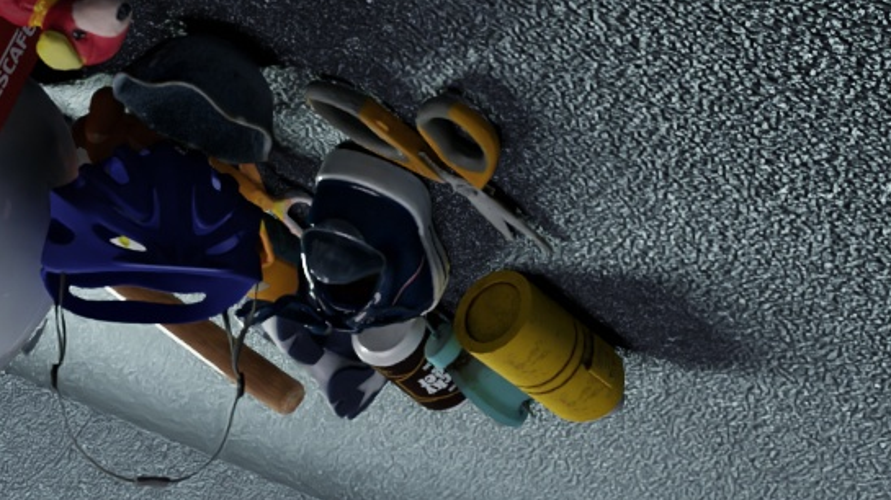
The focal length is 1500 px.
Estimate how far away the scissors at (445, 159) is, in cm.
95.3
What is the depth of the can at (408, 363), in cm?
131.3
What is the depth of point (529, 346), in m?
1.110
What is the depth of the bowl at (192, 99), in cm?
93.8
